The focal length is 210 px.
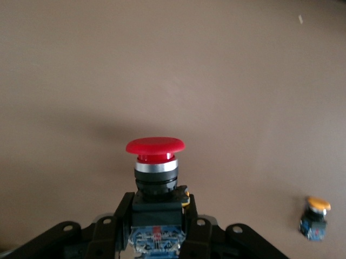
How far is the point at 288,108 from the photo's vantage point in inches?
16.20

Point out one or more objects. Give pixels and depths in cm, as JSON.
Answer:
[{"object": "button", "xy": [155, 165], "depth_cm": 13.0}]

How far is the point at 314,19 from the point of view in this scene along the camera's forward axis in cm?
39.6

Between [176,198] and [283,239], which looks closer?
[176,198]

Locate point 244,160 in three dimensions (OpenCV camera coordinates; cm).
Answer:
(13.9, 6.1, 41.5)

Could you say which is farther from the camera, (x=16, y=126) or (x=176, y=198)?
(x=16, y=126)

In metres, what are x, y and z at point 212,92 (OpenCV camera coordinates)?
(0.072, -0.071, 0.392)

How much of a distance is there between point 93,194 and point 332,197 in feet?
1.629

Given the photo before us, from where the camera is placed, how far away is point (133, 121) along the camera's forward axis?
383mm

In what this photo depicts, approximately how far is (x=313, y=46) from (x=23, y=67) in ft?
1.748

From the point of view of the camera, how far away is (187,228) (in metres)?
0.122

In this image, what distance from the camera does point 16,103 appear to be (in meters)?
0.357

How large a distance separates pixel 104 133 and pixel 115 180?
9.0 centimetres

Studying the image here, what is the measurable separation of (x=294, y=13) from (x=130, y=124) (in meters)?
0.372

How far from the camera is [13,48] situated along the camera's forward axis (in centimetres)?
34.7

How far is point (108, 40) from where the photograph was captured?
0.362m

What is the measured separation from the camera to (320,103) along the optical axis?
41.8 centimetres
